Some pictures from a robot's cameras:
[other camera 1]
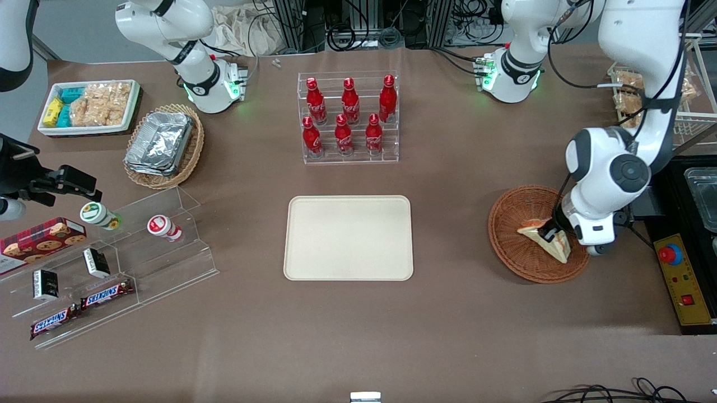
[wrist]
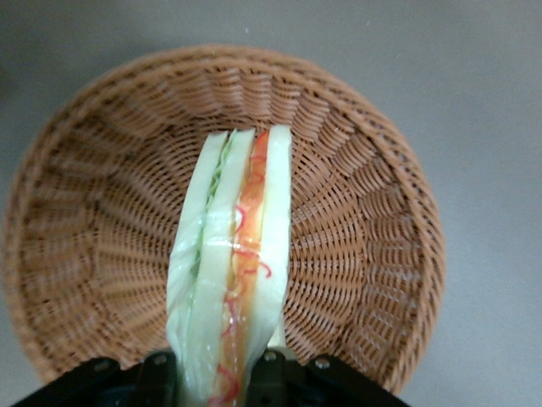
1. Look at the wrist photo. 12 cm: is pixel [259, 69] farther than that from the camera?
Yep
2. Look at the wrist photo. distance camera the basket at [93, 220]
Approximately 25.1 cm.
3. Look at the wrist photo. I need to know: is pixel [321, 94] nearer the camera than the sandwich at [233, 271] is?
Nope
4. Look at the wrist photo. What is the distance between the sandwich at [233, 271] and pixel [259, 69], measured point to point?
About 13.2 cm.
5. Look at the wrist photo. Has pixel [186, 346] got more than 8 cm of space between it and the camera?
Yep
